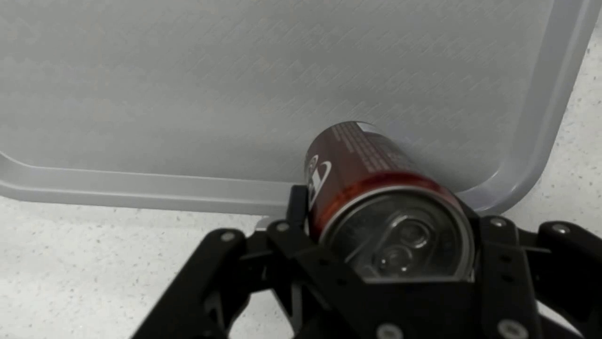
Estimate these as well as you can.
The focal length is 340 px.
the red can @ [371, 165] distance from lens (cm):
13.8
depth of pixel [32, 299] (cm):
29.1
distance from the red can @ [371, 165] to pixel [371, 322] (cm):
7.5
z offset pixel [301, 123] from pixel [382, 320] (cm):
16.9
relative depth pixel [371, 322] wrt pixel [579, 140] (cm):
-18.2
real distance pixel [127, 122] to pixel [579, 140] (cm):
32.6
